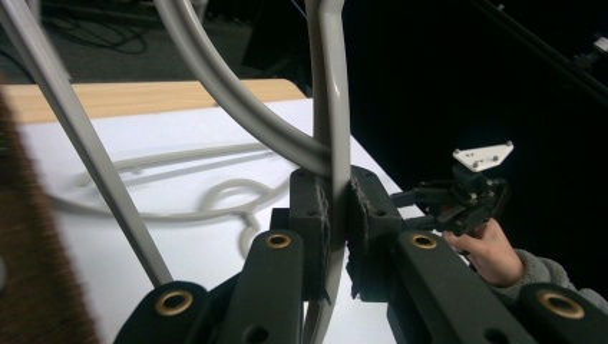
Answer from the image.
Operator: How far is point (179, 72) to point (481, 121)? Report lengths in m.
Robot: Looks like 1.429 m.
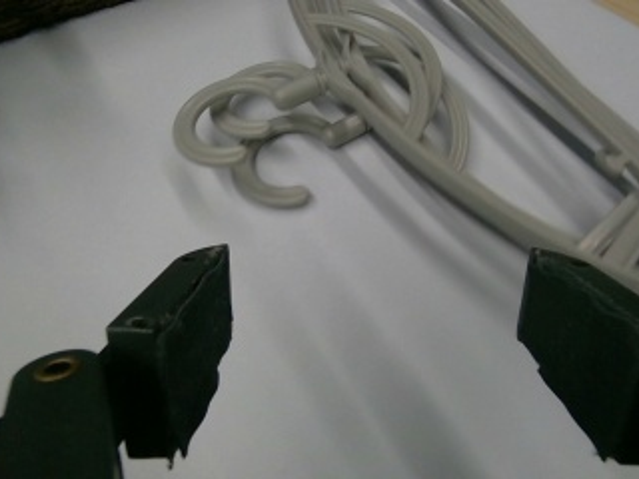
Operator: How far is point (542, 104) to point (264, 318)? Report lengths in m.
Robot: Looks like 0.208 m.
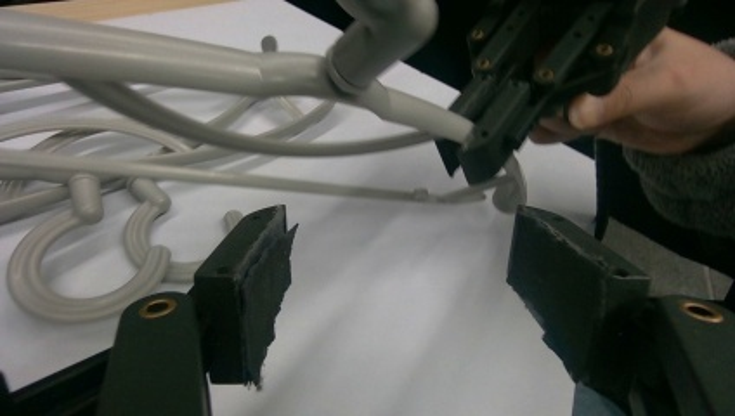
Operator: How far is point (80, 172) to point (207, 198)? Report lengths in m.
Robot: Looks like 0.069 m.
